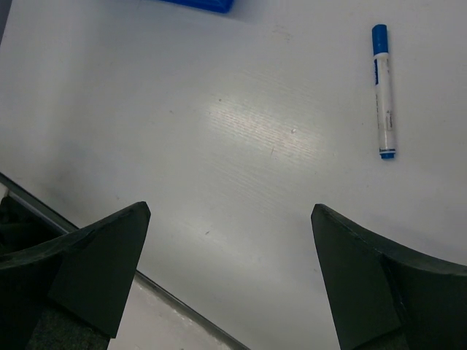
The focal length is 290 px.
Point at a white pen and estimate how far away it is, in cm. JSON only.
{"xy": [383, 91], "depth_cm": 30.1}
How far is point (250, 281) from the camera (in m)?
0.364
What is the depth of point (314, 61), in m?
0.338
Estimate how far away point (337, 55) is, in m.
0.328
